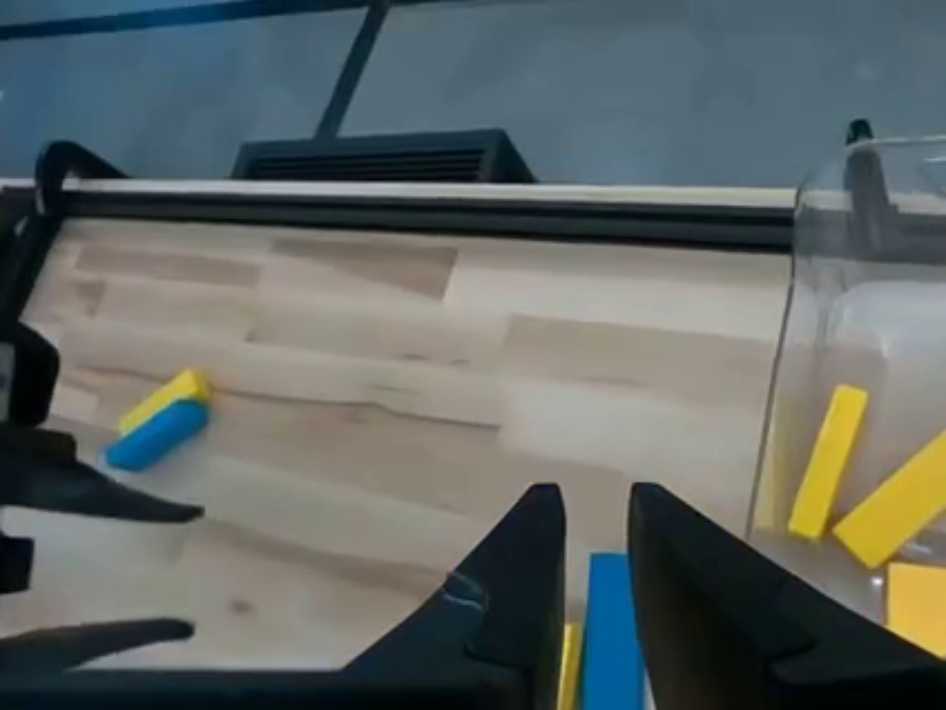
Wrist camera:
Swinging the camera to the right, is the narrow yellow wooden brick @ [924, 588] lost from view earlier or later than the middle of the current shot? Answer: Later.
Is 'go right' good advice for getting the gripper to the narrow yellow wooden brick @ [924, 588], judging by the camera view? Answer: Yes.
